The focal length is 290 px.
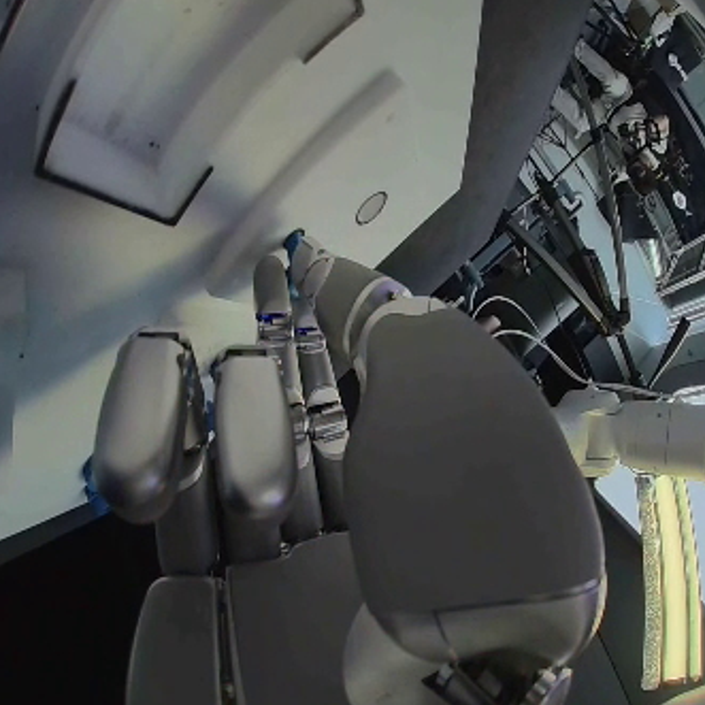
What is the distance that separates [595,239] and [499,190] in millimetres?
2834

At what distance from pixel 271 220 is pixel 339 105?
0.152 feet

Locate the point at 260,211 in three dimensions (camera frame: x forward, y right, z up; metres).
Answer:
(0.109, -0.038, 0.046)

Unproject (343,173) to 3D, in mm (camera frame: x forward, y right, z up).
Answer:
(121, -4, 65)

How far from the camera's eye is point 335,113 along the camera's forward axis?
0.10 m

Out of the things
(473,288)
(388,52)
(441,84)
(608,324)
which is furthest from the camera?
(473,288)

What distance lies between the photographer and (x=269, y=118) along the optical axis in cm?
8.0

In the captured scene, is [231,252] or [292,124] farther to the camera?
[231,252]

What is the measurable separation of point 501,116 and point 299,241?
7.20 inches

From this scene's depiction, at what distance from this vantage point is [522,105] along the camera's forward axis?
7.01 inches

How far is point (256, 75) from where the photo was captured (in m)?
0.05

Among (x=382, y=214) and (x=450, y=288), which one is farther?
(x=450, y=288)

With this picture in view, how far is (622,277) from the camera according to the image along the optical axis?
47.6 cm

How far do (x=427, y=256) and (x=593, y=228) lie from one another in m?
2.93

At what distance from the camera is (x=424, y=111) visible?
0.12 metres

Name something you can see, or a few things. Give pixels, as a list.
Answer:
- board (124, 107)

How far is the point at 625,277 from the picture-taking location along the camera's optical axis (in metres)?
0.47

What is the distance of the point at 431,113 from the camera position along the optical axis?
128 millimetres
